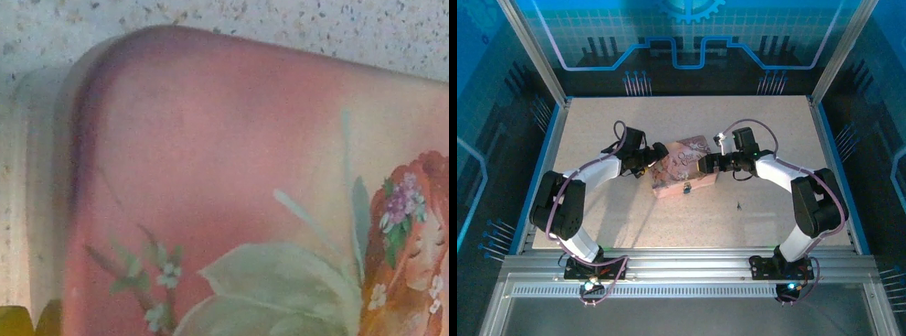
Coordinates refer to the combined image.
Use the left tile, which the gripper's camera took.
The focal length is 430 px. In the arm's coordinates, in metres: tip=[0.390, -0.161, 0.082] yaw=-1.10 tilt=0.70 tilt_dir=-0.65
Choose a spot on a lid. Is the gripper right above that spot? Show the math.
Lid: pixel (252, 197)
Spot straight below the gripper: (247, 332)
Offset right in the image ≈ -0.010 m
Offset up in the image ≈ 0.034 m
Image right, in the arm's axes = (cos(yaw), sin(yaw)) = (cos(-1.10), sin(-1.10)) = (0.454, -0.891)
Image up, in the arm's axes = (-sin(yaw), cos(yaw)) = (0.891, 0.454)
Move = offset right × image right + offset up × image up = -0.010 × (0.454, -0.891) + 0.034 × (0.891, 0.454) = (0.026, 0.024) m
New position = tip + move = (0.390, -0.161) + (0.026, 0.024) = (0.416, -0.137) m
Length of the move = √(0.026² + 0.024²) = 0.035 m
Lined up (within 0.02 m)? 0.035 ≥ 0.02, so no
